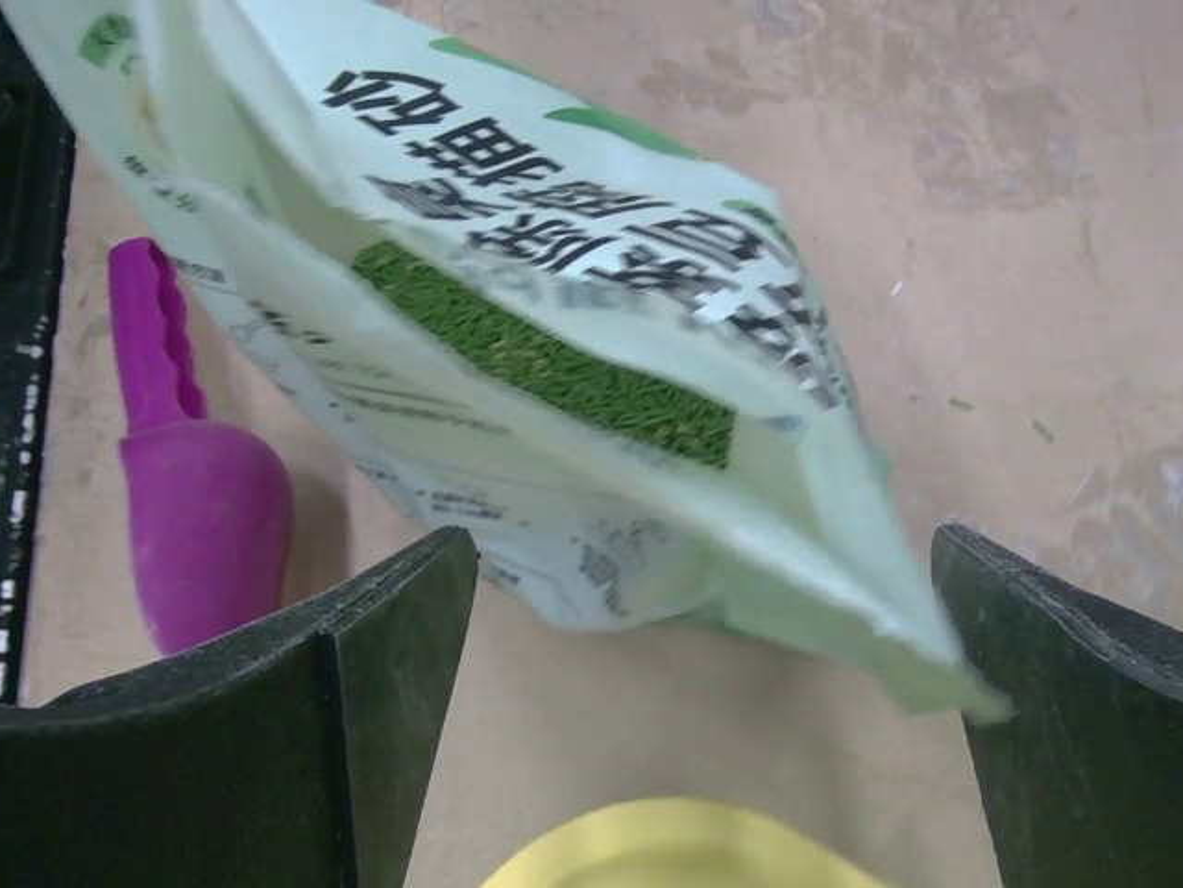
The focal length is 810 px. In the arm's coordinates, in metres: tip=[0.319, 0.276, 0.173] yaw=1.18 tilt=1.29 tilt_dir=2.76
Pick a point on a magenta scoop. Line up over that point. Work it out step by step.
Magenta scoop: at (202, 470)
Spot straight below the gripper: (701, 539)
Offset right in the picture ≈ -0.179 m
Offset up in the picture ≈ 0.059 m
Picture right, in the arm's axes = (cos(yaw), sin(yaw)) = (cos(1.18), sin(1.18)) = (0.381, 0.925)
Picture up, in the arm's axes = (-sin(yaw), cos(yaw)) = (-0.925, 0.381)
Move = offset right · picture right + offset up · picture up = -0.179 · (0.381, 0.925) + 0.059 · (-0.925, 0.381) = (-0.123, -0.143) m
New position = tip + move = (0.319, 0.276) + (-0.123, -0.143) = (0.196, 0.133) m
Length of the move = √((-0.123)² + (-0.143)²) = 0.189 m
Lined up before moving (within 0.02 m)? 0.189 ≥ 0.02, so no
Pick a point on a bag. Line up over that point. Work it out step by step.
Bag: at (322, 143)
Spot straight below the gripper: (701, 539)
Offset right in the picture ≈ -0.077 m
Offset up in the picture ≈ 0.077 m
Picture right, in the arm's axes = (cos(yaw), sin(yaw)) = (cos(1.18), sin(1.18)) = (0.381, 0.925)
Picture up, in the arm's axes = (-sin(yaw), cos(yaw)) = (-0.925, 0.381)
Move = offset right · picture right + offset up · picture up = -0.077 · (0.381, 0.925) + 0.077 · (-0.925, 0.381) = (-0.101, -0.042) m
New position = tip + move = (0.319, 0.276) + (-0.101, -0.042) = (0.218, 0.234) m
Length of the move = √((-0.101)² + (-0.042)²) = 0.109 m
Lined up before moving (within 0.02 m)? 0.109 ≥ 0.02, so no
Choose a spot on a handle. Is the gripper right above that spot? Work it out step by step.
Handle: at (163, 398)
Spot straight below the gripper: (701, 539)
Offset right in the picture ≈ -0.216 m
Offset up in the picture ≈ 0.096 m
Picture right, in the arm's axes = (cos(yaw), sin(yaw)) = (cos(1.18), sin(1.18)) = (0.381, 0.925)
Picture up, in the arm's axes = (-sin(yaw), cos(yaw)) = (-0.925, 0.381)
Move = offset right · picture right + offset up · picture up = -0.216 · (0.381, 0.925) + 0.096 · (-0.925, 0.381) = (-0.171, -0.163) m
New position = tip + move = (0.319, 0.276) + (-0.171, -0.163) = (0.148, 0.113) m
Length of the move = √((-0.171)² + (-0.163)²) = 0.236 m
Lined up (within 0.02 m)? 0.236 ≥ 0.02, so no
